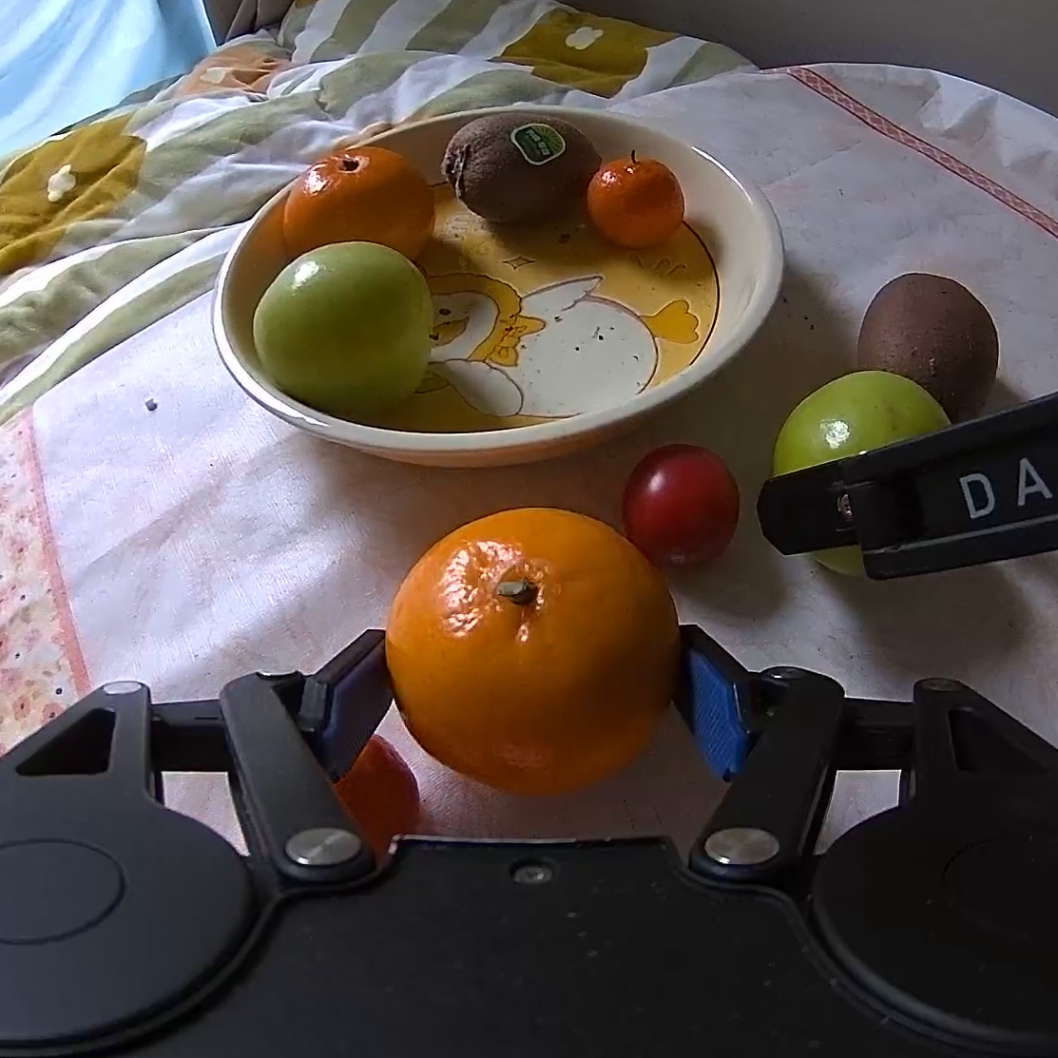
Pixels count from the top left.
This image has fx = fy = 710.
Suppose this picture is shown in a mirrored, selfie-style preview. Does the green apple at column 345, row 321 appear on the right or left side of the kiwi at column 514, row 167? Answer: right
Looking through the back of a transparency of this image, is the tomato at column 683, row 493 on the right or left of the kiwi? Answer: left
Suppose the green apple gets nudged to the left in the picture; would it end up more centred? Answer: no
If the items were numbered upward starting from the bottom of the picture, which of the kiwi or the tomato at column 683, row 493 gets the larger number? Answer: the kiwi
